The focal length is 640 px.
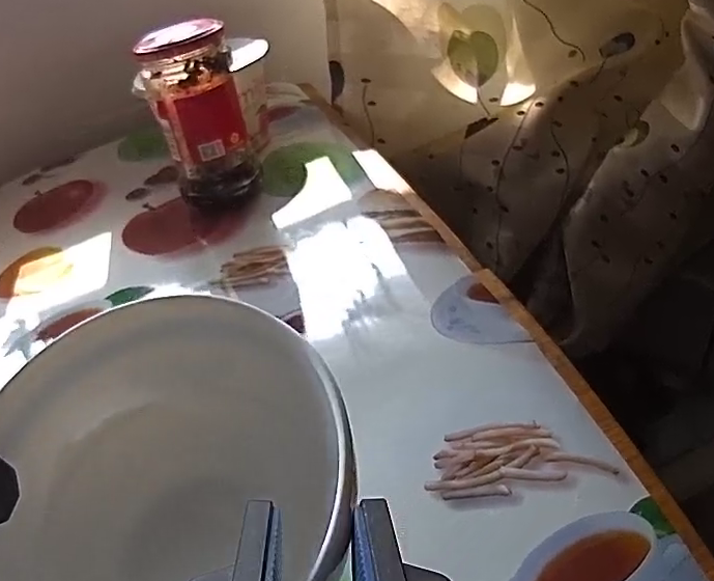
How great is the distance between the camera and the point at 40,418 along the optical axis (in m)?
0.159

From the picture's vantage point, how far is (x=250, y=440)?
15.0cm

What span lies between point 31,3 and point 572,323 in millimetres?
622

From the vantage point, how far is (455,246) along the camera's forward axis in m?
0.393

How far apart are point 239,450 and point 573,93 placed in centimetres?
48.0

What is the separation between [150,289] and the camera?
0.405 metres

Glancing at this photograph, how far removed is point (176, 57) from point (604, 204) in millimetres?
358

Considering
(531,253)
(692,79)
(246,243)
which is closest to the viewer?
(246,243)

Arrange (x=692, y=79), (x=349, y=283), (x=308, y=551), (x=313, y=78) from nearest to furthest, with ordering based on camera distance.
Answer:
1. (x=308, y=551)
2. (x=349, y=283)
3. (x=692, y=79)
4. (x=313, y=78)

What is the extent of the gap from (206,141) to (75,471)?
317 millimetres

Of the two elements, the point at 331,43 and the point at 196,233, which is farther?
the point at 331,43

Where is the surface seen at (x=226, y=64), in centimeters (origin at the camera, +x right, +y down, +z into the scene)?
(-8.7, -15.8, 41.7)

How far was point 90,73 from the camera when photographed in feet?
1.997

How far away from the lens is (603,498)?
0.243 meters

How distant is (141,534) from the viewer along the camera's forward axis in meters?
0.150

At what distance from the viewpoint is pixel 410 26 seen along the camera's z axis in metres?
0.535

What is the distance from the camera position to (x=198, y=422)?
15.8 cm

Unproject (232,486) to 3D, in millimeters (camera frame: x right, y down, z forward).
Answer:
(-30, 47, 148)

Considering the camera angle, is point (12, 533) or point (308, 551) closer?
point (308, 551)

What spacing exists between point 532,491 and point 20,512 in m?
0.196

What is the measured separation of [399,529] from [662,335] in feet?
1.564

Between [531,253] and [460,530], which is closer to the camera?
[460,530]

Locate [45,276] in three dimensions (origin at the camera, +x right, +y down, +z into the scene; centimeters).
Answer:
(-23.4, -1.4, 44.1)
